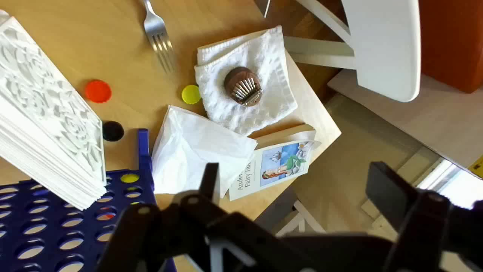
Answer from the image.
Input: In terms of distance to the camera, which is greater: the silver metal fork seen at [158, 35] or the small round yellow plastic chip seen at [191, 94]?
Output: small round yellow plastic chip
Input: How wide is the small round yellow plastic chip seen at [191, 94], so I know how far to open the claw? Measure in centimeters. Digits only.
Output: 3.0
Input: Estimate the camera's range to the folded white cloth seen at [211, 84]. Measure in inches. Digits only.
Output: 16.9
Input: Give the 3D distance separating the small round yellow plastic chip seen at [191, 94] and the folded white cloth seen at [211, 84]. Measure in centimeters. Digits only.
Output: 3.8
